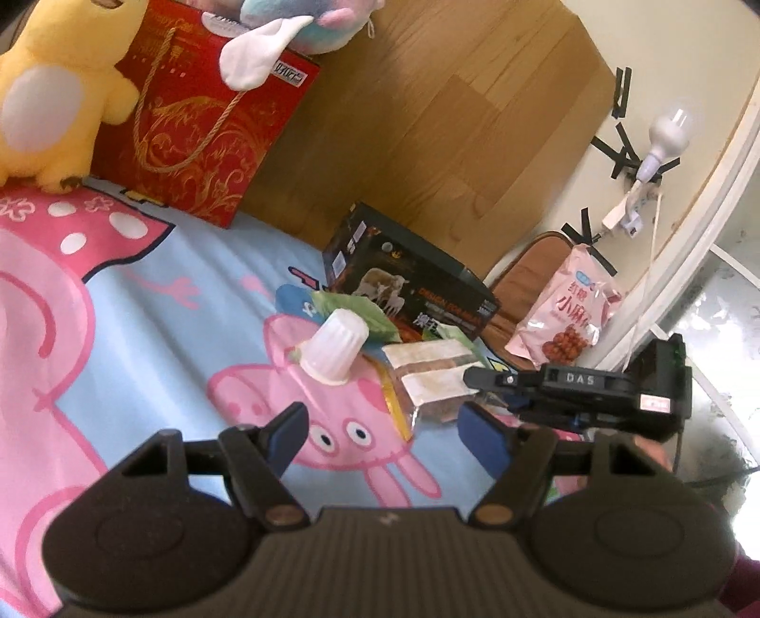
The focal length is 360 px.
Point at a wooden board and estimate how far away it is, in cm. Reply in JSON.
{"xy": [460, 121], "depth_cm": 41.9}
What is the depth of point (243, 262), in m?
0.30
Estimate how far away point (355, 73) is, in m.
0.36
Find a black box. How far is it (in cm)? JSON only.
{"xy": [373, 258], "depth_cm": 35.3}
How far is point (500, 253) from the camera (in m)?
0.57
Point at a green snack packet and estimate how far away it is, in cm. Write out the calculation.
Position in the image: (384, 331)
Edge pixels: (313, 291), (399, 333)
Size in pixels = √((399 - 313)² + (333 - 291)²) = 96 px
Physical size ≈ 9.0 cm
Distance = focal length · physical size / size in pixels = 360 · 9.0 / 96 = 33.8 cm
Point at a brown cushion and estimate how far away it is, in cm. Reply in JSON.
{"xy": [518, 288], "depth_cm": 61.4}
